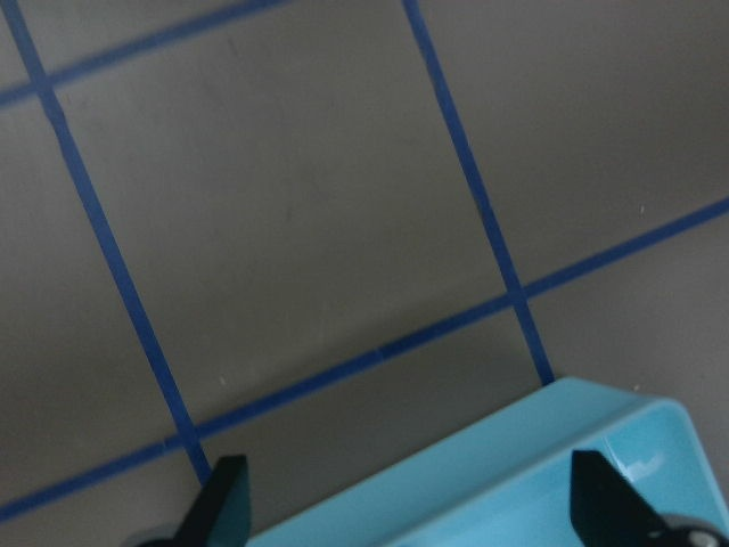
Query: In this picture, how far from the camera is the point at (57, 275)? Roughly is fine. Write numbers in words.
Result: three hundred thirty-six millimetres
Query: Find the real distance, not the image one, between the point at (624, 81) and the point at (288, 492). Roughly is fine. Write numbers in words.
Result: three hundred sixty-four millimetres
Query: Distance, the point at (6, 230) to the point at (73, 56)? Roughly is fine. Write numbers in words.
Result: one hundred nineteen millimetres
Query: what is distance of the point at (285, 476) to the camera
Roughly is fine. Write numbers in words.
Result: three hundred fifty-two millimetres
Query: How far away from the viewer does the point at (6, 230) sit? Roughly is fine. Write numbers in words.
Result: three hundred thirty-three millimetres
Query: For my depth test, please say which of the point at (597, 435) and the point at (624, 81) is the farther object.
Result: the point at (624, 81)
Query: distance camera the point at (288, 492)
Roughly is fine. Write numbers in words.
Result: three hundred fifty-three millimetres
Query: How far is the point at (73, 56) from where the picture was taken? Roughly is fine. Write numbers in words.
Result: three hundred thirty-three millimetres
